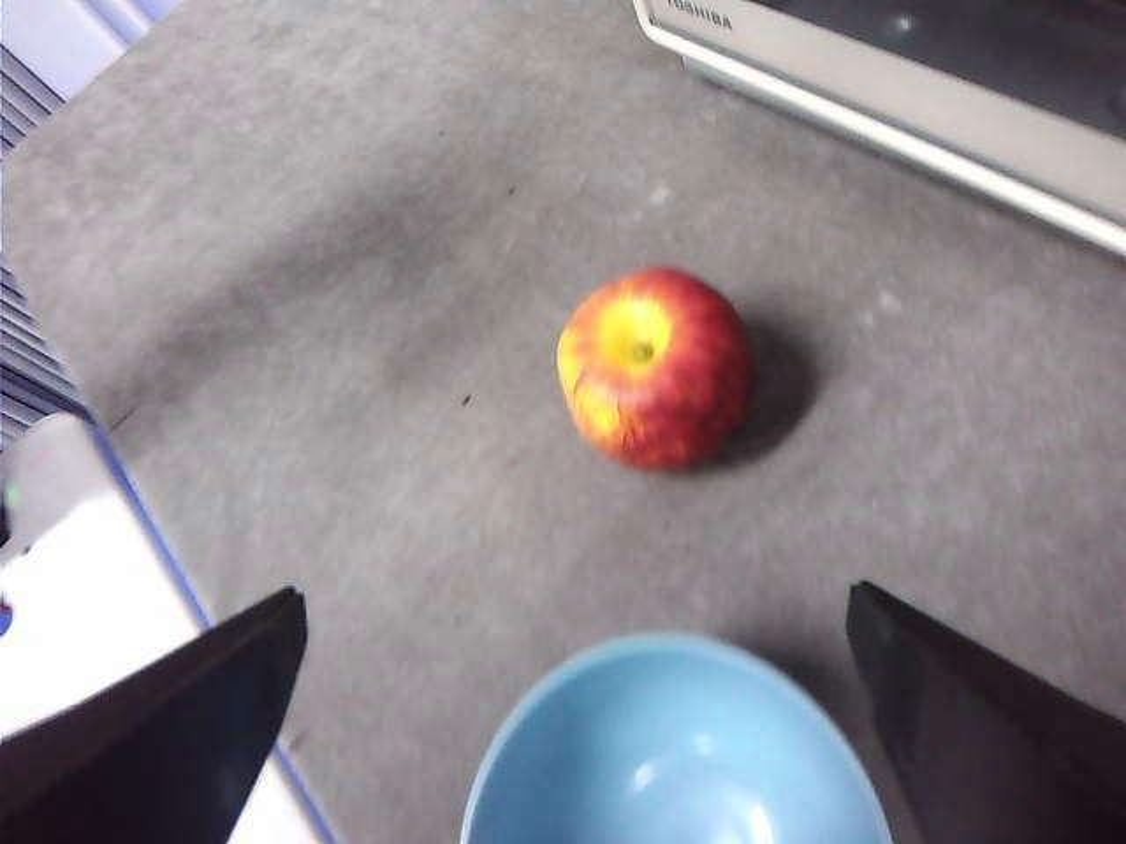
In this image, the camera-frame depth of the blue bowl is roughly 26.9cm.
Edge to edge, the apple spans 6.7cm.
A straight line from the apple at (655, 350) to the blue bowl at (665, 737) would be 13.2cm long.
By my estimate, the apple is 27.9cm from the camera.
